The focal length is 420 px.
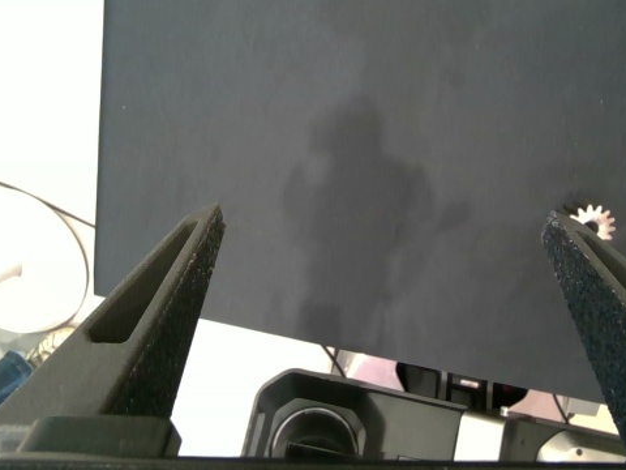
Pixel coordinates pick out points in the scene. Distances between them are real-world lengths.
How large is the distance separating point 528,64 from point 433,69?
0.077 meters

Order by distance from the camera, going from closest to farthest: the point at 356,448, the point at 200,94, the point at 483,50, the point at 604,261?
the point at 604,261
the point at 483,50
the point at 200,94
the point at 356,448

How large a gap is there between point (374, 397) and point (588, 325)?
402mm

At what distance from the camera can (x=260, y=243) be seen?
0.398 meters

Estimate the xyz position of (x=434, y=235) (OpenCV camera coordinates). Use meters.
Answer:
(0.111, 0.001, 0.375)

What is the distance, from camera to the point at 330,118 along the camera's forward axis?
35.8 centimetres

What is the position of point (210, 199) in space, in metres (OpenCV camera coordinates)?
(-0.091, -0.032, 0.391)

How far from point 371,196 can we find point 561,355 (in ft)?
0.800

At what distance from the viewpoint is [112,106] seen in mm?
378

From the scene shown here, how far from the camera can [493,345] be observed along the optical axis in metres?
0.398

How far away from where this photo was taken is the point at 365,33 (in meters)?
0.336

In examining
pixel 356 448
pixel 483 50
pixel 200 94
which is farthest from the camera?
pixel 356 448

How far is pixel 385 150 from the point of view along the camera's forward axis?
1.181ft

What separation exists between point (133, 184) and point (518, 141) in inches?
13.39

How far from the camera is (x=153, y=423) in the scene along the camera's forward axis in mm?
63

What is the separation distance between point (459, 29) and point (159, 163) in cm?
27.8

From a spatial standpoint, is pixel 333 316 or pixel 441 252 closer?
pixel 441 252

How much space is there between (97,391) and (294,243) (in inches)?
12.82

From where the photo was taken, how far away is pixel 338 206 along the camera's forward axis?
0.379m

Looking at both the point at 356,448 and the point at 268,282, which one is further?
the point at 356,448

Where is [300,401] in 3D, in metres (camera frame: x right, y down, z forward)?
(-0.013, 0.181, 0.461)

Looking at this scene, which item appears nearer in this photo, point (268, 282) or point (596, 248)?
point (596, 248)

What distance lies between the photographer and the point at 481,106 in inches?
13.35
